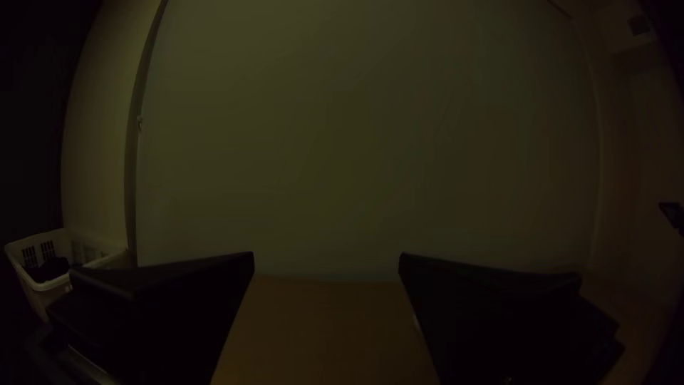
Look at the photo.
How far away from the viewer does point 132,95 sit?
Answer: Somewhere near 56.3 cm.
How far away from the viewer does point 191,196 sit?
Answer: Somewhere near 58.0 cm.
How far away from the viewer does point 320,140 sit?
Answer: Somewhere near 57.4 cm.
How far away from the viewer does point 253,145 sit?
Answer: Somewhere near 57.3 cm.
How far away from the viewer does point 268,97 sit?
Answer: Somewhere near 56.5 cm.
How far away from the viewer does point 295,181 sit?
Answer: Somewhere near 58.0 cm.
